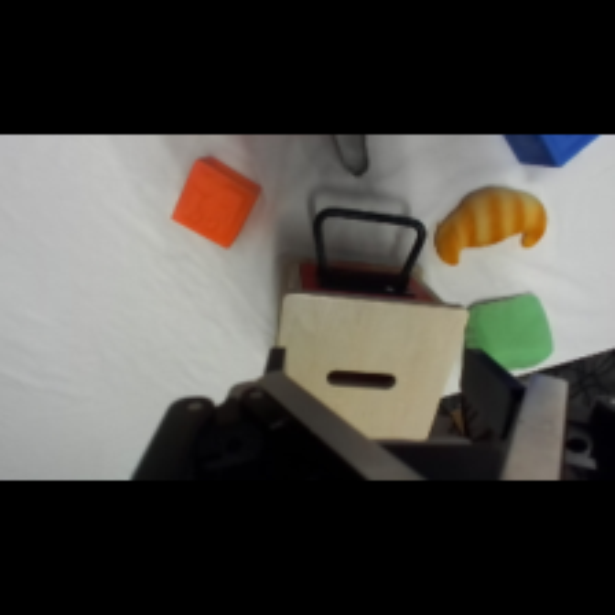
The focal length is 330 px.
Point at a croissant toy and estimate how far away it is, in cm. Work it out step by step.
Position in the image: (487, 215)
Edge pixels: (481, 189), (494, 242)
Size in pixels = √((494 − 481)² + (242 − 189)²) = 55 px
Real size ≈ 5.5 cm
Depth = focal length × real size ÷ size in pixels = 330 × 5.5 ÷ 55 = 33.0 cm
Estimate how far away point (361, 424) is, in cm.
31.7
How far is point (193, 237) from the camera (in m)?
0.35
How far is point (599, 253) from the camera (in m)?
0.37
